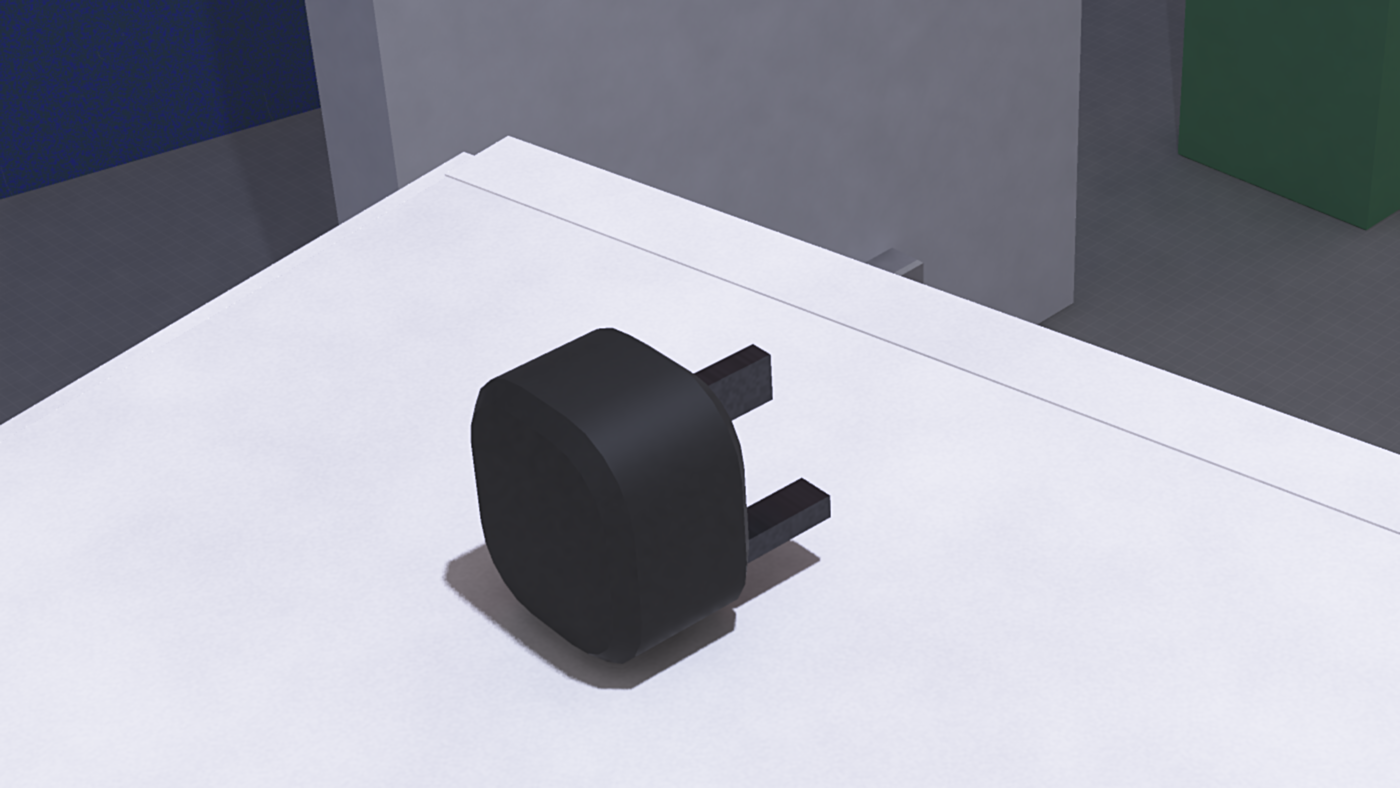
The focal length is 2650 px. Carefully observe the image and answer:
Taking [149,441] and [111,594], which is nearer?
[111,594]

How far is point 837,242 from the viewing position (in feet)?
8.54

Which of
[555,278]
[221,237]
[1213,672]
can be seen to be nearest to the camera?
[1213,672]

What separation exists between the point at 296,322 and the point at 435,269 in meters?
0.03

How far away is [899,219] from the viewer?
265.7 cm

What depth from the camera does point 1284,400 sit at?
9.053 ft

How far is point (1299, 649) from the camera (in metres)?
0.37

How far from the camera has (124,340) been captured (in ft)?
9.79

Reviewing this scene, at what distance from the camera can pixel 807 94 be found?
8.158 feet

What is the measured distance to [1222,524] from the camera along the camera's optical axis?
1.305 ft

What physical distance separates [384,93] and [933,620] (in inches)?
70.55

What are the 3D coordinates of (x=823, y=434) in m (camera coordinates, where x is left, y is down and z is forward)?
(-0.020, 0.006, 0.423)

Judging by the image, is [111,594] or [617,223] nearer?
[111,594]

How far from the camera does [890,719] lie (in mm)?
365

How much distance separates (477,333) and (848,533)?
0.09 m

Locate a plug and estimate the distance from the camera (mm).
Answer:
(626,489), 355 mm

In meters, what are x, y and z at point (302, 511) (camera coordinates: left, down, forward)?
(0.062, 0.018, 0.413)

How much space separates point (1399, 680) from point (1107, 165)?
2869 mm
